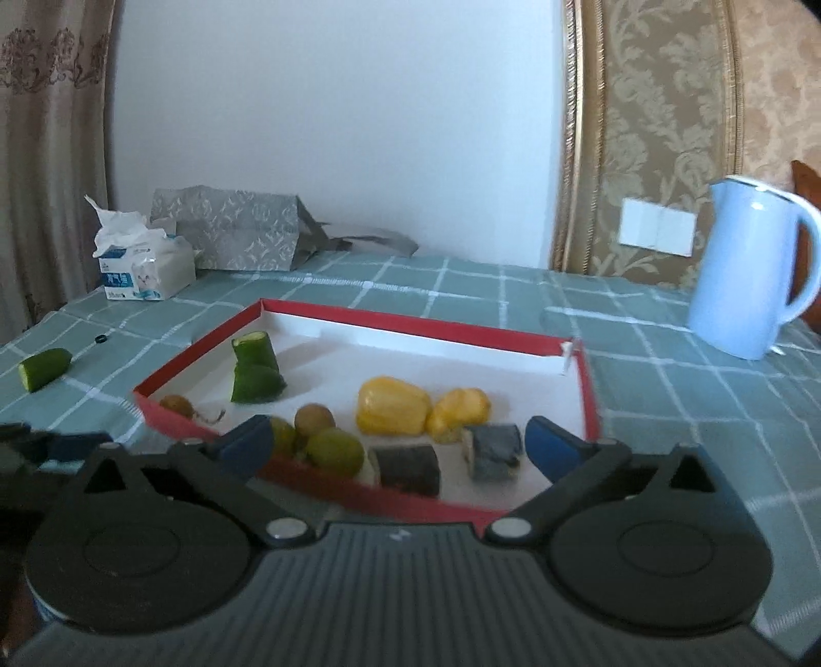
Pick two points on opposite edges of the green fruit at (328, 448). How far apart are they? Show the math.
Physical size ≈ 3.4 cm
Endpoints: (307, 441), (363, 460)
Apparent size = √((363 − 307)² + (460 − 441)²) = 59 px
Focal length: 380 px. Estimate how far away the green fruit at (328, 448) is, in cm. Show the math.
Depth = focal length × physical size / apparent size = 380 × 3.4 / 59 = 21.9 cm
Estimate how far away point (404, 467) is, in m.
0.191
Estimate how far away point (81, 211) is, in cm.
80.8
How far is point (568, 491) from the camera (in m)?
0.066
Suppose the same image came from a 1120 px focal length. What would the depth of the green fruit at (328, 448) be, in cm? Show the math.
Depth = focal length × physical size / apparent size = 1120 × 3.4 / 59 = 64.5 cm
